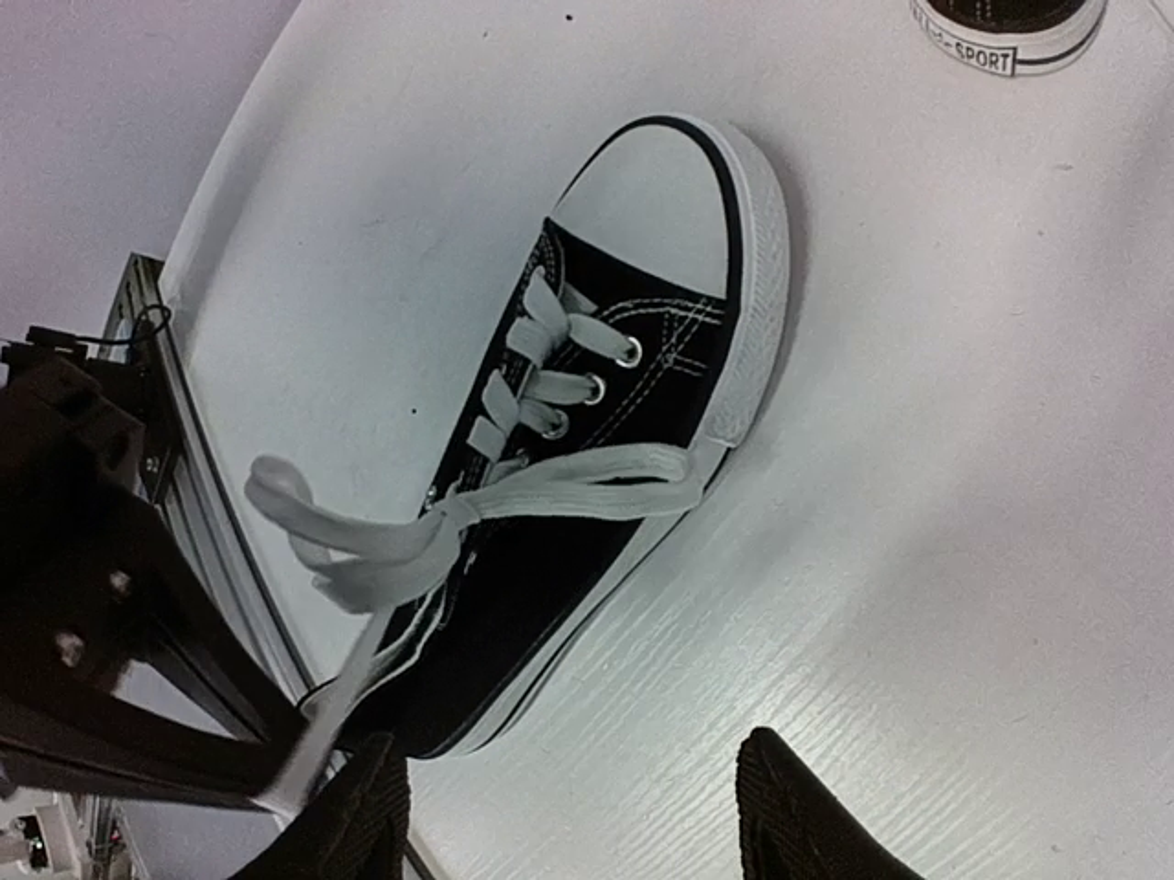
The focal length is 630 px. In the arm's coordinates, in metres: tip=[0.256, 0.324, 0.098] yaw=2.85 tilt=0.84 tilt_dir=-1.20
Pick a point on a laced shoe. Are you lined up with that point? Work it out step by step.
Laced shoe: at (606, 422)
Spot straight below the gripper: (770, 657)
Error right in the picture ≈ -0.037 m
Error up in the picture ≈ 0.069 m
Picture right, in the arm's axes = (cos(yaw), sin(yaw)) = (cos(2.85), sin(2.85)) = (-0.958, 0.287)
Picture up, in the arm's axes = (-sin(yaw), cos(yaw)) = (-0.287, -0.958)
Move = error right * picture right + error up * picture up = -0.037 * (-0.958, 0.287) + 0.069 * (-0.287, -0.958) = (0.016, -0.077) m
New position = tip + move = (0.256, 0.324) + (0.016, -0.077) = (0.272, 0.247) m
Distance to move = sqrt(0.016^2 + (-0.077)^2) = 0.079 m
Lined up (within 0.02 m)? 0.079 >= 0.02, so no
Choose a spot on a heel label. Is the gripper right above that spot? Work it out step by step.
Heel label: at (993, 55)
Spot straight below the gripper: (770, 657)
Error right in the picture ≈ 0.094 m
Error up in the picture ≈ 0.169 m
Picture right, in the arm's axes = (cos(yaw), sin(yaw)) = (cos(2.85), sin(2.85)) = (-0.958, 0.287)
Picture up, in the arm's axes = (-sin(yaw), cos(yaw)) = (-0.287, -0.958)
Move = error right * picture right + error up * picture up = 0.094 * (-0.958, 0.287) + 0.169 * (-0.287, -0.958) = (-0.139, -0.135) m
New position = tip + move = (0.256, 0.324) + (-0.139, -0.135) = (0.117, 0.189) m
Distance to move = sqrt((-0.139)^2 + (-0.135)^2) = 0.194 m
Lined up (within 0.02 m)? 0.194 >= 0.02, so no
